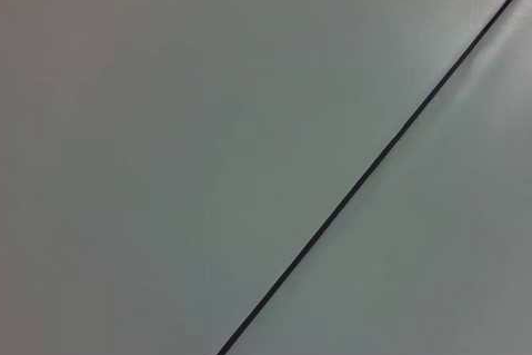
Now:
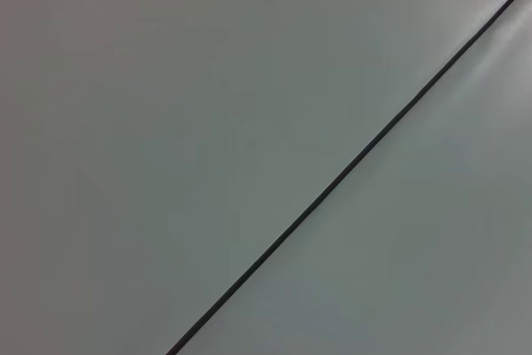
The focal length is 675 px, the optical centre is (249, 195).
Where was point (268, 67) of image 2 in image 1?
[256, 113]
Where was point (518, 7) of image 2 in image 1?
[494, 33]
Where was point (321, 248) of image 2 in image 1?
[318, 288]
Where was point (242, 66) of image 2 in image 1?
[231, 114]
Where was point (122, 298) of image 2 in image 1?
[129, 354]
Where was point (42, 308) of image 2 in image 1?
out of view
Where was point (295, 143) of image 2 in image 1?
[287, 185]
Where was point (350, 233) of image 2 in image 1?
[345, 270]
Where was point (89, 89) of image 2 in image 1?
[84, 150]
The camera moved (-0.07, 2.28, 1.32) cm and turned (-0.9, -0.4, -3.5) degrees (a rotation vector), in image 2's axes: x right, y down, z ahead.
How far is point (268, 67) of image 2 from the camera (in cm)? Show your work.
Same point in image 1: (256, 113)
Lens distortion: small
Corrected for the turn = (256, 113) rotated by (0.9, 0.4, 3.5) degrees = (266, 103)
Disparity in y = 103 − 67 = 36 px
Pixels from centre = 103 − 195 = -92 px
Depth = (focal length × move down − pixels from centre × move ahead) ÷ disparity = (675 × 2.28 − (-92) × 1.32) ÷ 36 = (1539 − (-121.44)) ÷ 36 = 1660.44 ÷ 36 = 46.1 cm
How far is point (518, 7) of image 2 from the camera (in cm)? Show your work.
Same point in image 1: (494, 33)
Lens distortion: small
Corrected for the turn = (494, 33) rotated by (0.9, 0.4, 3.5) degrees = (510, 37)
Disparity in y = 37 − 7 = 30 px
Pixels from centre = 37 − 195 = -158 px
Depth = (focal length × move down − pixels from centre × move ahead) ÷ disparity = (675 × 2.28 − (-158) × 1.32) ÷ 30 = (1539 − (-208.56)) ÷ 30 = 1747.56 ÷ 30 = 58.3 cm
